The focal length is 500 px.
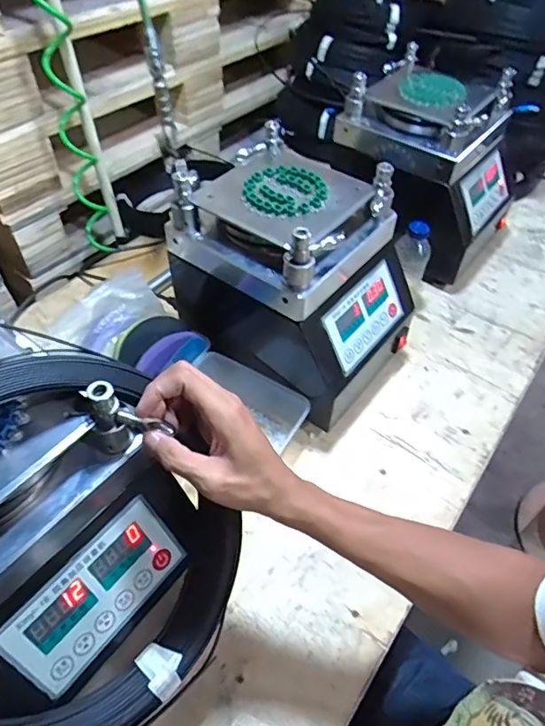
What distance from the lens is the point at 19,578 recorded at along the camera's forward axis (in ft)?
1.227

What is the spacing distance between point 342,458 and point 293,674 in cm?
26.6

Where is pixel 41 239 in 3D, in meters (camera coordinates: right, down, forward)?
(-0.432, -0.231, 0.936)

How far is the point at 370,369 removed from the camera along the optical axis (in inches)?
30.22

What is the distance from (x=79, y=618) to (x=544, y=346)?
30.73 inches

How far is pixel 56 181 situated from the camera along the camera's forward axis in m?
0.903

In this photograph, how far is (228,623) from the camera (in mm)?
549

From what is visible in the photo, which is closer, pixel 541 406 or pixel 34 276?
pixel 34 276

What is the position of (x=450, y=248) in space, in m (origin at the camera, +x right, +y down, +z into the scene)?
(0.309, -0.199, 0.865)

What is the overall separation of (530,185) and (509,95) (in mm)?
333

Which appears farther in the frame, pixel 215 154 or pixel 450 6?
pixel 215 154

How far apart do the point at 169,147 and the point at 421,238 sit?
408mm

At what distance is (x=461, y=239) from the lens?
843mm

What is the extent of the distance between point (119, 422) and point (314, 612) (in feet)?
1.087

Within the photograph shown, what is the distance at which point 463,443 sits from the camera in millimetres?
709

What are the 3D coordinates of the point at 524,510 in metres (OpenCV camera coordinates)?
(0.814, 0.478, 1.603)

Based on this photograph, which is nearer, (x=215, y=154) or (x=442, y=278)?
(x=442, y=278)

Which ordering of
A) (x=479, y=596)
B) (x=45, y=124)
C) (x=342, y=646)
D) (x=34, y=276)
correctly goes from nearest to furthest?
(x=479, y=596) → (x=342, y=646) → (x=45, y=124) → (x=34, y=276)

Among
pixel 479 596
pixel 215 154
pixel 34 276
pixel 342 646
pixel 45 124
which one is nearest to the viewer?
pixel 479 596

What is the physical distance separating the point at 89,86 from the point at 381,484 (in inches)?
34.35

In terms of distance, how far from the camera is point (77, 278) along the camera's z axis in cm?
92.8

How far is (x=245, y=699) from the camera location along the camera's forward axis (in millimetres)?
507

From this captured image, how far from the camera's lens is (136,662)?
0.434 metres
